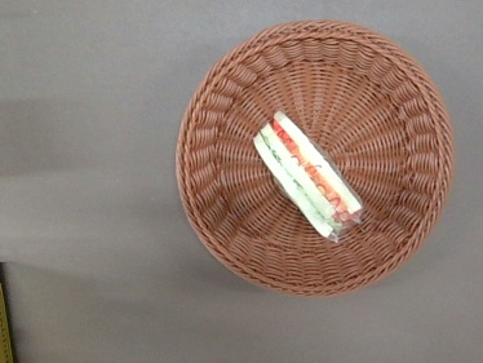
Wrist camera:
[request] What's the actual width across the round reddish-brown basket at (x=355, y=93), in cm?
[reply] 29.0
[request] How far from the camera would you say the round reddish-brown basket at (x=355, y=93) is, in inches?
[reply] 21.7
